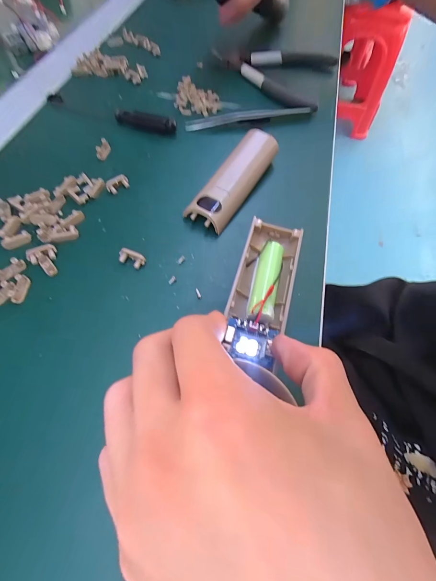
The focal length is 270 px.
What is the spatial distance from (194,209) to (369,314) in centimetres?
23.7

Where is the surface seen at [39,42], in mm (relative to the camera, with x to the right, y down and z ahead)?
(-209, -289, 316)

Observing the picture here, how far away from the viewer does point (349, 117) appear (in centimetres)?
127.7

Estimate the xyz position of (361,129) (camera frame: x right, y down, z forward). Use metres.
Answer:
(0.713, -0.801, 1.347)

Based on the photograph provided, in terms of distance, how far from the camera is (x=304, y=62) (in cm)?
33.0

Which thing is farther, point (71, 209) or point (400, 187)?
point (400, 187)

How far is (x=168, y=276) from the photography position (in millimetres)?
196

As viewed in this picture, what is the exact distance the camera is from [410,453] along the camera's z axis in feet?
0.76

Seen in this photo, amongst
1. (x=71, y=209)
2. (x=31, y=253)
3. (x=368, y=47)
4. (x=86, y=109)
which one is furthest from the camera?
(x=368, y=47)

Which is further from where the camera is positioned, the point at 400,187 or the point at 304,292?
the point at 400,187

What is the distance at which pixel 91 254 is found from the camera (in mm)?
201

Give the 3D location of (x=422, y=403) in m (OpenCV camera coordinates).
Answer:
(0.199, 0.110, 0.264)

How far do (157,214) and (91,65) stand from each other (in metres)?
0.22

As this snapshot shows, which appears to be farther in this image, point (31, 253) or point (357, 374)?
point (357, 374)

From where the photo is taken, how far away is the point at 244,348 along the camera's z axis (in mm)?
135

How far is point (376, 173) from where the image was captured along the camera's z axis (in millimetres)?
1448

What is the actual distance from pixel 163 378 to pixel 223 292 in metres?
0.11

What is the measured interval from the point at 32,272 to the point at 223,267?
0.448 ft

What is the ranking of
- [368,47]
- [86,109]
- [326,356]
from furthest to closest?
[368,47]
[86,109]
[326,356]

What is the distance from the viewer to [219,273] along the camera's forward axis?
0.20 metres

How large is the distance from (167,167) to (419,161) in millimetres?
1666

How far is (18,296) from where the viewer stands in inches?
7.09

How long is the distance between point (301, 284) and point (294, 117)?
19.3 centimetres
